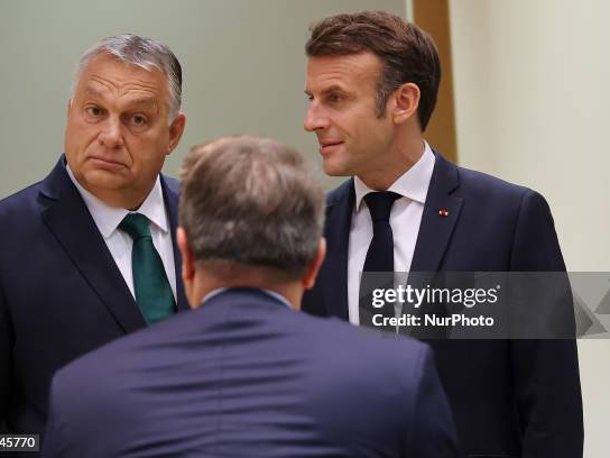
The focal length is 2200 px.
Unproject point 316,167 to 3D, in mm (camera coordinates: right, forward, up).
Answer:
(17, 3270, 91)

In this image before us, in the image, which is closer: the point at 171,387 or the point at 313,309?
the point at 171,387

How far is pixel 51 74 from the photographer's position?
810cm

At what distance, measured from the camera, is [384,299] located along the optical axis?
4993 mm

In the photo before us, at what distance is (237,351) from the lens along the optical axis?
2.95 m

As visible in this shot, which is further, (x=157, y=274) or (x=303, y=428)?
(x=157, y=274)

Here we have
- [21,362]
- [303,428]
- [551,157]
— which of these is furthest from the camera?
[551,157]

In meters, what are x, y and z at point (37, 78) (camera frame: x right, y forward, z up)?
(-0.98, 8.08, 0.55)

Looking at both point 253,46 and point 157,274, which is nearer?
point 157,274

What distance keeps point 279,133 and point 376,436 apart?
5487 millimetres

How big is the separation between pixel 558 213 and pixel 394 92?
2487 mm

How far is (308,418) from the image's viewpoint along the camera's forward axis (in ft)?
9.32

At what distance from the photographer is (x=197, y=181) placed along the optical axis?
10.3ft

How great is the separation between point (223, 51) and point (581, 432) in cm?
372

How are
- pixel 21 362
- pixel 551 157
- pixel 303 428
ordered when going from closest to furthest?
1. pixel 303 428
2. pixel 21 362
3. pixel 551 157

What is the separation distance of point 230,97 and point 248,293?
535 centimetres

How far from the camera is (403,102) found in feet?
17.6

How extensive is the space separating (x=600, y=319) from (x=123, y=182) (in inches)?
96.6

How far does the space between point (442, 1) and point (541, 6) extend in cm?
126

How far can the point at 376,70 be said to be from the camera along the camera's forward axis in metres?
5.28

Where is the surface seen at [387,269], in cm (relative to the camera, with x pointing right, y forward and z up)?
(19, 502, -9)

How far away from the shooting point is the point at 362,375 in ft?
9.68

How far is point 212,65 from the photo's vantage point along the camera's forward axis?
840 cm
